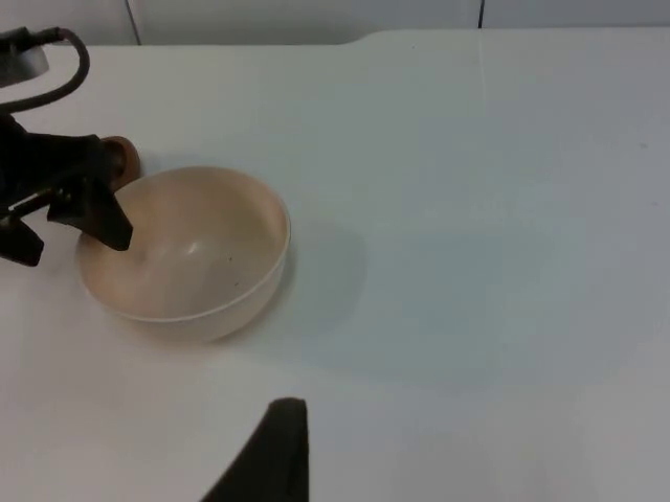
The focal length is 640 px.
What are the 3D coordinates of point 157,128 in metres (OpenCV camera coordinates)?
(-0.174, -0.140, 0.633)

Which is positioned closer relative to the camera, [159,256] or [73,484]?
[73,484]

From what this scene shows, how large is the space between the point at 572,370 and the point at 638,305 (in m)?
0.079

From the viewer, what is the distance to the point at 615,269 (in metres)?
0.486

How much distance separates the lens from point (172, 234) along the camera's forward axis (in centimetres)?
50.5

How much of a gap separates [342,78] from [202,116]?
0.151 meters

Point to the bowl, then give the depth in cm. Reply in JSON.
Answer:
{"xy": [186, 252], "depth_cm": 51.2}

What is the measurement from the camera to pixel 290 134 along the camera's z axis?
0.615 meters

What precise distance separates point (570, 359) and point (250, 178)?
0.853ft

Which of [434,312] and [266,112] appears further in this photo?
[266,112]

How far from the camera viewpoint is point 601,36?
0.697m

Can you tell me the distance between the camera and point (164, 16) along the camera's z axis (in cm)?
73.6

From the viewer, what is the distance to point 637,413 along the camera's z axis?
1.345ft

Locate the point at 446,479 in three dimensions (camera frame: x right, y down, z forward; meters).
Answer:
(0.068, 0.128, 0.388)

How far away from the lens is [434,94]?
643 millimetres

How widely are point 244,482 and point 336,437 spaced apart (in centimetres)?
33.2

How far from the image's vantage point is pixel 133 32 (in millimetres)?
755

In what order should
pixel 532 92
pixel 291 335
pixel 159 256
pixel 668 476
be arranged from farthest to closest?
1. pixel 532 92
2. pixel 159 256
3. pixel 291 335
4. pixel 668 476
